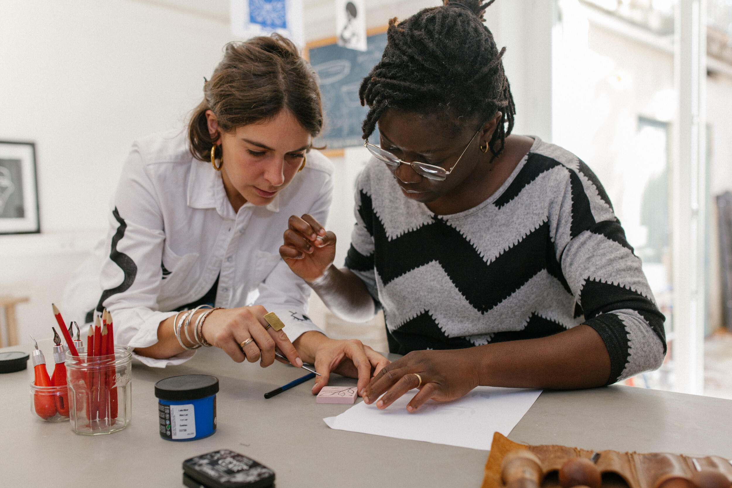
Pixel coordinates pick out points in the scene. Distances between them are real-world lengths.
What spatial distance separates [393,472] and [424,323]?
620 mm

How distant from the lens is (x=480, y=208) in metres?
1.22

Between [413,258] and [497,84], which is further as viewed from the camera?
[413,258]

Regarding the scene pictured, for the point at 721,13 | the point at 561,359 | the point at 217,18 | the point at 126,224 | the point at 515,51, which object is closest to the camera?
the point at 561,359

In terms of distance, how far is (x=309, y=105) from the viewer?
1.26 m

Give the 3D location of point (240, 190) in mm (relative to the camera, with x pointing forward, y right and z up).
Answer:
(1324, -308, 131)

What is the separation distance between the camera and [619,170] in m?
3.01

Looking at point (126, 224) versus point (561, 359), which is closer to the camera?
point (561, 359)

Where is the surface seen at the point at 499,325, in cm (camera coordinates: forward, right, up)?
(121, 30, -18)

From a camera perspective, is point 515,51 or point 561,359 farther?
point 515,51

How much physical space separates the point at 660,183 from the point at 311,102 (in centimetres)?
255

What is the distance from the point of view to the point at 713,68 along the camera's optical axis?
433 cm

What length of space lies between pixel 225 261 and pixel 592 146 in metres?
2.20

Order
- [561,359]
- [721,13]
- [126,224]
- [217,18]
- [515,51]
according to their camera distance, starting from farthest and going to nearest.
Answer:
[721,13]
[217,18]
[515,51]
[126,224]
[561,359]

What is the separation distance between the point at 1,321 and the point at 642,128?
3.61 meters

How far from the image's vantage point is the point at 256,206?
147cm

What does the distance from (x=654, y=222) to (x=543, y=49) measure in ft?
4.22

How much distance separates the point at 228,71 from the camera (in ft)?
4.15

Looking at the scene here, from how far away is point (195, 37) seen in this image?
10.2 feet

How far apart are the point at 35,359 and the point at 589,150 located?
270 cm

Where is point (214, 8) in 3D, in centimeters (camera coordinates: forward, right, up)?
(297, -84, 130)

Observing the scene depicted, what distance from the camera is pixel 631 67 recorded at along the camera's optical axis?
3041 mm

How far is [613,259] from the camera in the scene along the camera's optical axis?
1.03 m
